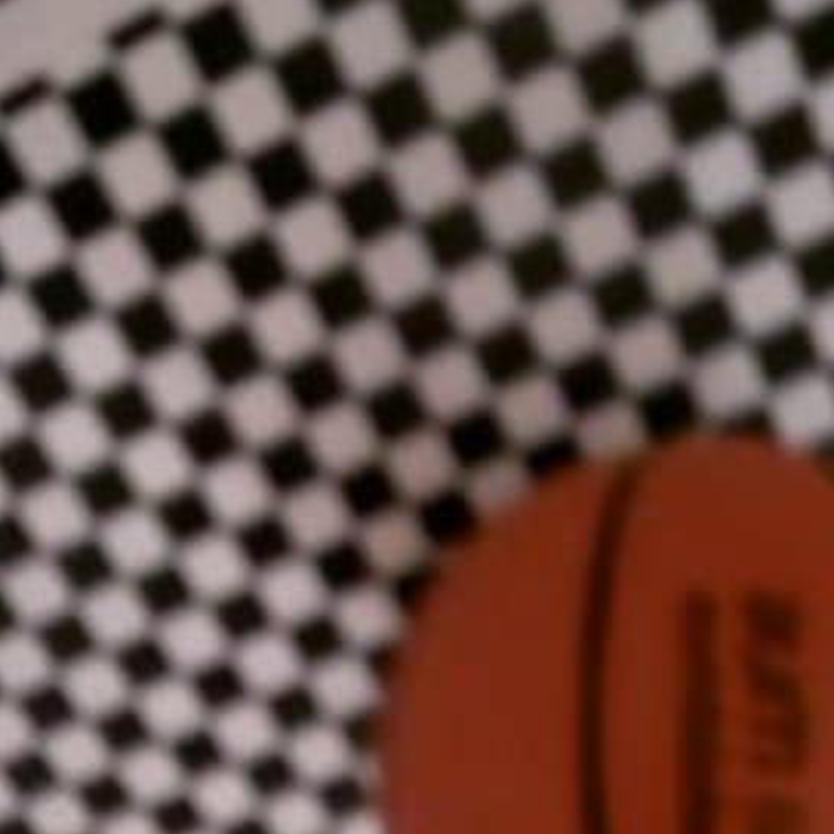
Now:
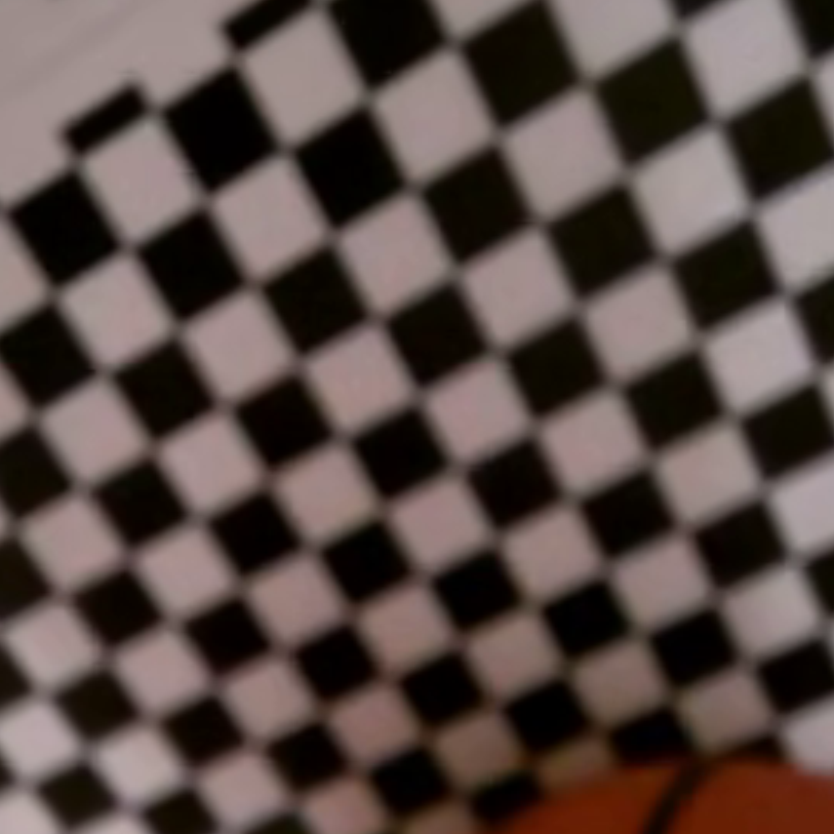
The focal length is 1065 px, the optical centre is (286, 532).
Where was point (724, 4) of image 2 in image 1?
out of view
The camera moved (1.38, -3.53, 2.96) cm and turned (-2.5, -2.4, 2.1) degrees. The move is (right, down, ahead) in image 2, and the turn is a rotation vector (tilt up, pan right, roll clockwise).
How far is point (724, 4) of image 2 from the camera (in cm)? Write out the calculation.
In image 1: out of view, so can't triangulate
Estimated depth: about 8.1 cm
